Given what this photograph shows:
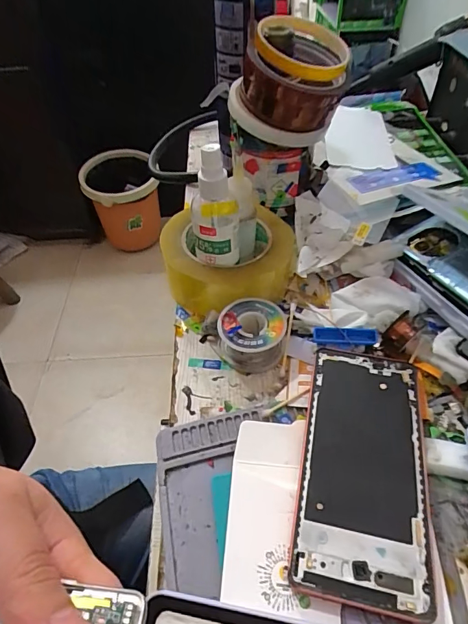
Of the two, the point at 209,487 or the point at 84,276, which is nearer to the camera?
the point at 209,487

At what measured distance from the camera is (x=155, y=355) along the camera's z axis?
1.31m

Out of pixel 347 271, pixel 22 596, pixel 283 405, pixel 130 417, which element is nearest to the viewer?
pixel 22 596

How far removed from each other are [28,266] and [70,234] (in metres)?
0.21

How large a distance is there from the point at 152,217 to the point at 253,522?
141.5cm

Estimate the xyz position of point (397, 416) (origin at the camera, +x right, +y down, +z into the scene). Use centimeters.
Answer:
(11.2, 7.1, 28.4)

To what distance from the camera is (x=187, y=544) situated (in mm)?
249

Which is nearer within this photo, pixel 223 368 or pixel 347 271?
pixel 223 368

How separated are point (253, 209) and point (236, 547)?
0.868ft

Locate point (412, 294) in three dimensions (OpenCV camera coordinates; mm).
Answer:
(159, -15, 369)

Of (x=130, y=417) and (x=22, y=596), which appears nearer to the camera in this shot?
(x=22, y=596)

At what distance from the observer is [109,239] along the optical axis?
5.401 feet

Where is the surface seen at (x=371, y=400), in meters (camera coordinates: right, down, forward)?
(0.098, 0.063, 0.296)

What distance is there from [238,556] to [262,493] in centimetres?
3.8

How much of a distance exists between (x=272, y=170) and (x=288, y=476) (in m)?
0.27

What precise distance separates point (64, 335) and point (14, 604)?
4.440 feet

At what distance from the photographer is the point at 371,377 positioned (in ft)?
1.02

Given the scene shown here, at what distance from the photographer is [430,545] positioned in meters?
0.23

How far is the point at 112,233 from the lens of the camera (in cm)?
161.5

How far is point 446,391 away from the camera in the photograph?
0.31 metres

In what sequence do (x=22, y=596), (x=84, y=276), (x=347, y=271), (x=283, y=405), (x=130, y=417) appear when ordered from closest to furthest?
(x=22, y=596), (x=283, y=405), (x=347, y=271), (x=130, y=417), (x=84, y=276)

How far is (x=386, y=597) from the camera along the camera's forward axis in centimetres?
21.4

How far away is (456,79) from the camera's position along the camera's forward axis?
0.53 metres
